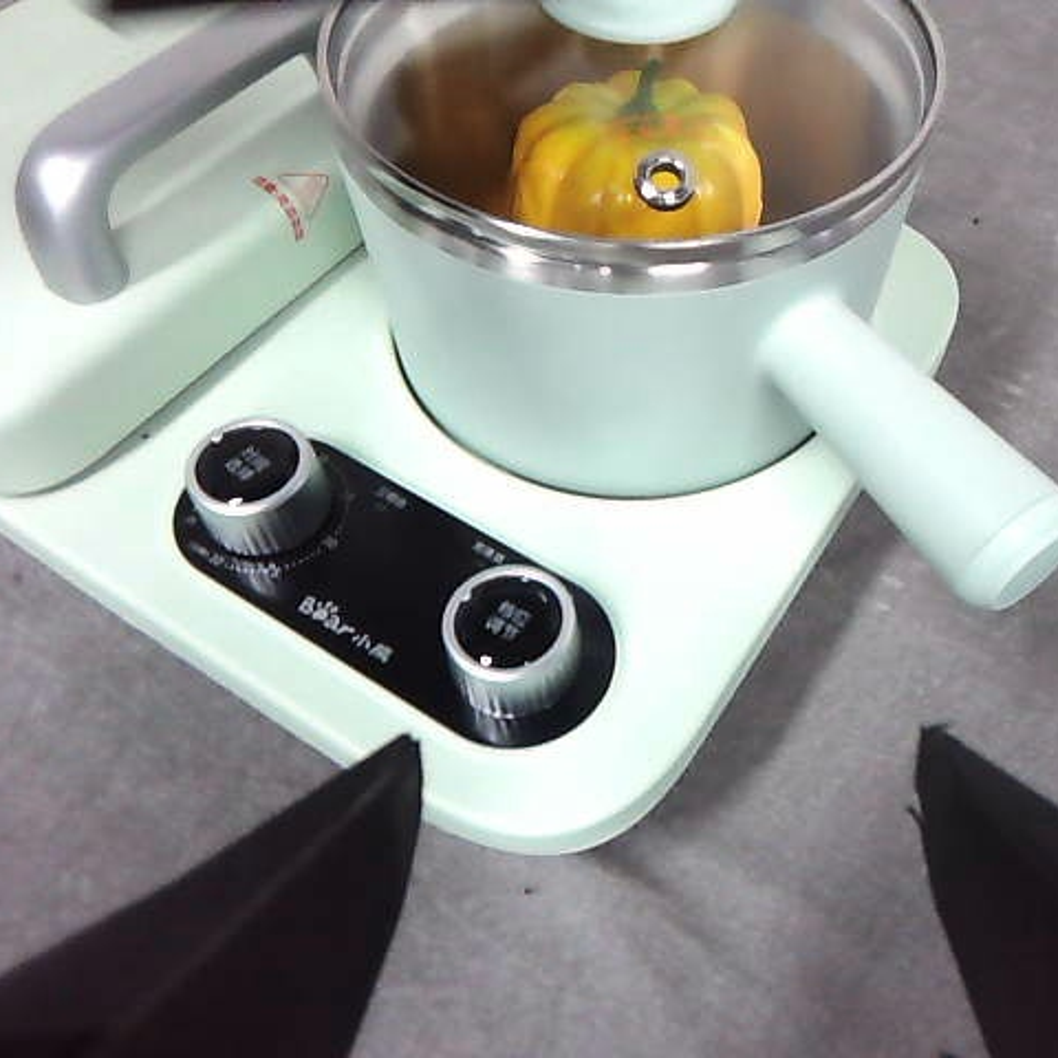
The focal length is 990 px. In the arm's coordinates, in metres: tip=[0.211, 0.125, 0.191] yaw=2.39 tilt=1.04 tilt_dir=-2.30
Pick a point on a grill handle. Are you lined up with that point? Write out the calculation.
Grill handle: at (109, 179)
Spot straight below the gripper: (679, 1053)
Offset right in the image ≈ -0.149 m
Offset up in the image ≈ 0.182 m
Image right, in the arm's axes = (cos(yaw), sin(yaw)) = (cos(2.39), sin(2.39)) = (-0.731, 0.683)
Image up, in the arm's axes = (-sin(yaw), cos(yaw)) = (-0.683, -0.731)
Move = offset right · image right + offset up · image up = -0.149 · (-0.731, 0.683) + 0.182 · (-0.683, -0.731) = (-0.015, -0.235) m
New position = tip + move = (0.211, 0.125) + (-0.015, -0.235) = (0.196, -0.110) m
Length of the move = √((-0.015)² + (-0.235)²) = 0.235 m
Lined up (within 0.02 m)? 0.235 ≥ 0.02, so no
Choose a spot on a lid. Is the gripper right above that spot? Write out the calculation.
Lid: at (671, 100)
Spot straight below the gripper: (679, 1053)
Offset right in the image ≈ -0.002 m
Offset up in the image ≈ 0.243 m
Image right, in the arm's axes = (cos(yaw), sin(yaw)) = (cos(2.39), sin(2.39)) = (-0.731, 0.683)
Image up, in the arm's axes = (-sin(yaw), cos(yaw)) = (-0.683, -0.731)
Move = offset right · image right + offset up · image up = -0.002 · (-0.731, 0.683) + 0.243 · (-0.683, -0.731) = (-0.165, -0.179) m
New position = tip + move = (0.211, 0.125) + (-0.165, -0.179) = (0.046, -0.054) m
Length of the move = √((-0.165)² + (-0.179)²) = 0.243 m
Lined up (within 0.02 m)? 0.243 ≥ 0.02, so no
